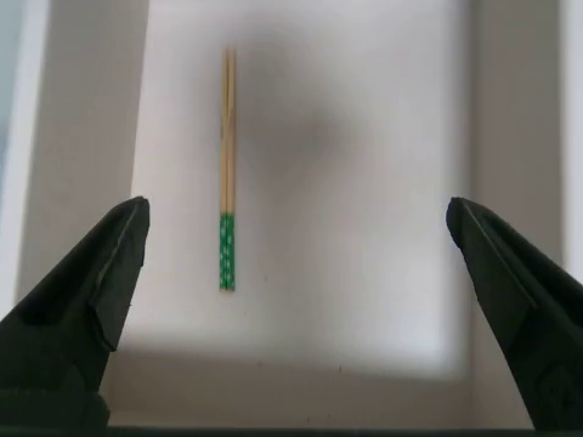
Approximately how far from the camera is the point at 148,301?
0.380 m

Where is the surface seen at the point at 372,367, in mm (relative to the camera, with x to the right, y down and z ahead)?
(71, 132, 357)

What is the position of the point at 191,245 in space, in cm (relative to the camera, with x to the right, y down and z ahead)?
(-9.9, 2.7, 38.9)

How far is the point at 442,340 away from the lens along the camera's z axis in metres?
0.358

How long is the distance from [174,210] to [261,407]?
0.665ft

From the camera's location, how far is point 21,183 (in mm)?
258

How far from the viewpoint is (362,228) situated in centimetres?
38.1

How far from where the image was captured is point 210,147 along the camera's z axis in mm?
395

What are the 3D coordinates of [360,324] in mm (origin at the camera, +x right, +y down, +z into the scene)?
(62, 97, 366)

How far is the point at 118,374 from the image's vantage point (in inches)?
14.55

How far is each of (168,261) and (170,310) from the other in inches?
1.85

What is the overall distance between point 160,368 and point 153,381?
0.046 feet

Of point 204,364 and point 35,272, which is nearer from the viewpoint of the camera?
point 35,272

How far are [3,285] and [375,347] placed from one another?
29.5 cm

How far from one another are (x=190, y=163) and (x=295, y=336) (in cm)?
19.7

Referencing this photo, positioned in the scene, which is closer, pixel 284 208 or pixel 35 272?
pixel 35 272

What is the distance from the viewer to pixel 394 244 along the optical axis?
37.6cm

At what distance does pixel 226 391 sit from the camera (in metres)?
0.365

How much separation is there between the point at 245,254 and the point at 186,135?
0.133 meters

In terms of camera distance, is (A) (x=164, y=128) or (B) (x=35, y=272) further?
(A) (x=164, y=128)

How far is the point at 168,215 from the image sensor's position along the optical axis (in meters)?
0.389
